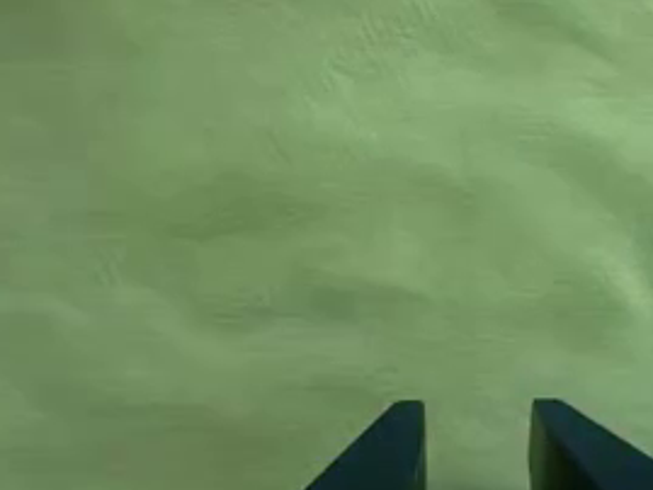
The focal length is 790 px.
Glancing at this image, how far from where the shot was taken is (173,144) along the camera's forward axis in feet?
0.49

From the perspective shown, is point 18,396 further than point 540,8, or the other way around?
point 540,8

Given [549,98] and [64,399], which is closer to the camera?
[64,399]

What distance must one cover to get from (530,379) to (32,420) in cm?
8.1

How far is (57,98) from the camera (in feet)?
0.50

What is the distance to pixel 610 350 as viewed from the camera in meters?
0.13

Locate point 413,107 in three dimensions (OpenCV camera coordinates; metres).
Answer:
(0.017, -0.026, 0.154)

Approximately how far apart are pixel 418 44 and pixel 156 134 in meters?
0.05

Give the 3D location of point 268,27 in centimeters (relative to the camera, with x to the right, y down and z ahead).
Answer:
(-1.1, -4.3, 16.0)

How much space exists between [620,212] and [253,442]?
79 millimetres

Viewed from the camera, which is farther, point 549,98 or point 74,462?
point 549,98

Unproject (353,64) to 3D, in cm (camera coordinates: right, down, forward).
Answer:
(0.6, -3.5, 15.7)

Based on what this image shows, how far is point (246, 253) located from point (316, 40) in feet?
0.16

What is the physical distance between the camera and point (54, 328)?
0.437 ft

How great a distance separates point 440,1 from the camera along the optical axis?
0.533 ft

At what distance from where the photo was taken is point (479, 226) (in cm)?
14.4

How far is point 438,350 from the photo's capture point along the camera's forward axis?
134 mm

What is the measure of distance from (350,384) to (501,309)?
3.0 cm

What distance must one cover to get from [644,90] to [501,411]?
2.87 inches

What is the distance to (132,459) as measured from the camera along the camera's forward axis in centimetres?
12.4

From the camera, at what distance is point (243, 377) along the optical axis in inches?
5.16
